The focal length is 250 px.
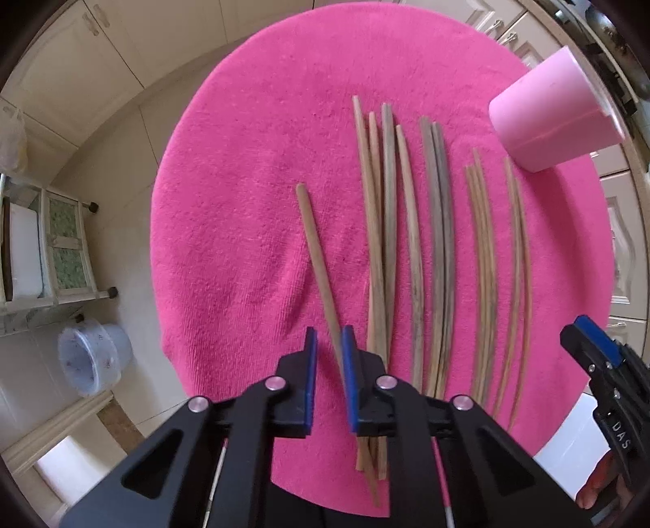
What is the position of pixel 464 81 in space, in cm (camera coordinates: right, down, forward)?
(12.3, -17.1, 14.9)

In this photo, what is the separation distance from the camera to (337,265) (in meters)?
0.133

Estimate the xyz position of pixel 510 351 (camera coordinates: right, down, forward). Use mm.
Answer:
(142, 62, 149)

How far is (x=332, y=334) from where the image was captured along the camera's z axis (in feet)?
0.425

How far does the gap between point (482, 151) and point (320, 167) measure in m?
0.128

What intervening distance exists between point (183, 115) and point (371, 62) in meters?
0.140

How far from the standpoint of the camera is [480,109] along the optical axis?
0.150 m

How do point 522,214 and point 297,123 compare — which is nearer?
point 297,123

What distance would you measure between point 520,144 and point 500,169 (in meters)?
0.033

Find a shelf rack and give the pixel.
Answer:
[53, 252]

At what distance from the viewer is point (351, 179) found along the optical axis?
0.443 ft

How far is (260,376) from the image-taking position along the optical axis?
0.127 metres

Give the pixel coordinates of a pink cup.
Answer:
(553, 117)

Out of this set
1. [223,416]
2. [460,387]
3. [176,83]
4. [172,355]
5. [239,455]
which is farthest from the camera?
[176,83]

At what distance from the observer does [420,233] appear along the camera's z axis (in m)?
0.140

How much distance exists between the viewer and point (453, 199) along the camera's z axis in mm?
144

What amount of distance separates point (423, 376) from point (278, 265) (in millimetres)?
111

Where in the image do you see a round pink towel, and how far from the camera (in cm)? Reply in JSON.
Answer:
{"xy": [244, 203], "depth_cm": 12.7}

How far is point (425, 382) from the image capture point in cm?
14.1

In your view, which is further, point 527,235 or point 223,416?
point 527,235

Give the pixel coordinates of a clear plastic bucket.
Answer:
(91, 357)
